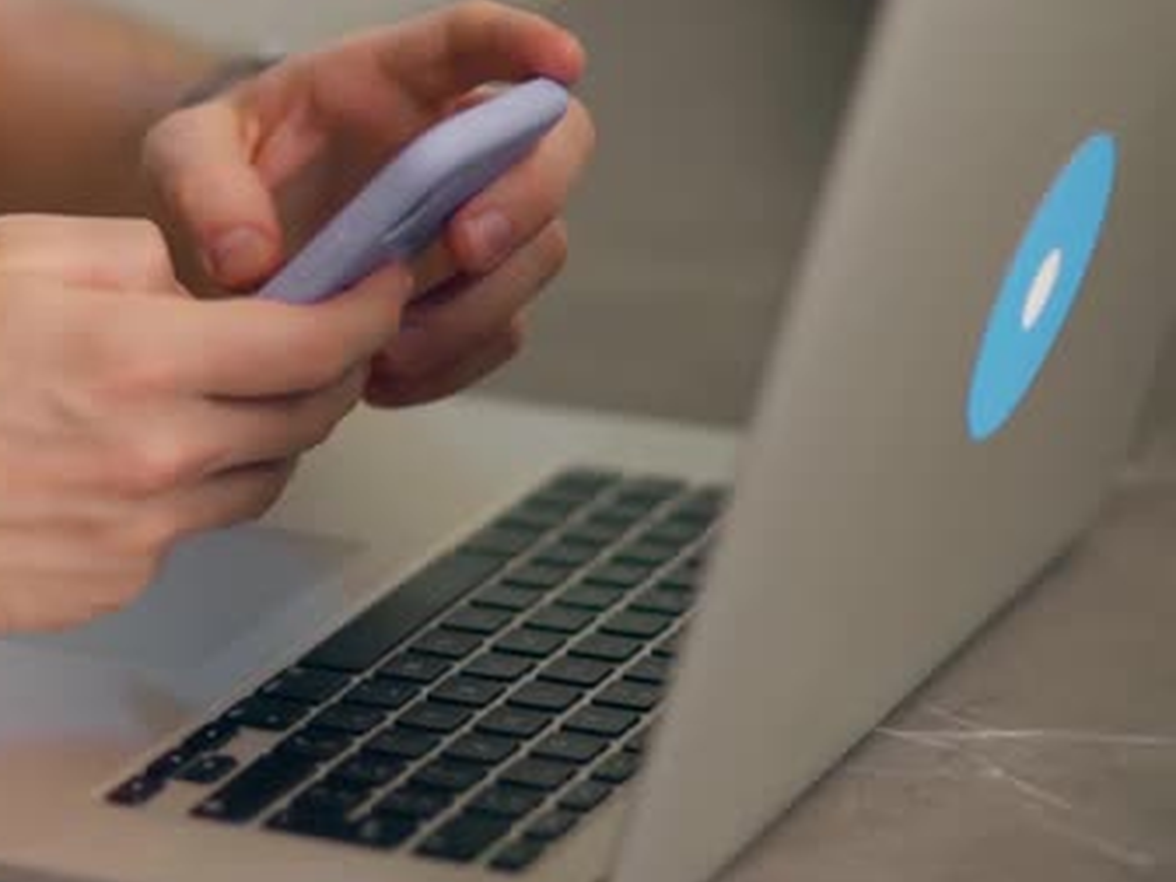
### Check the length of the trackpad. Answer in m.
approximately 0.10 metres

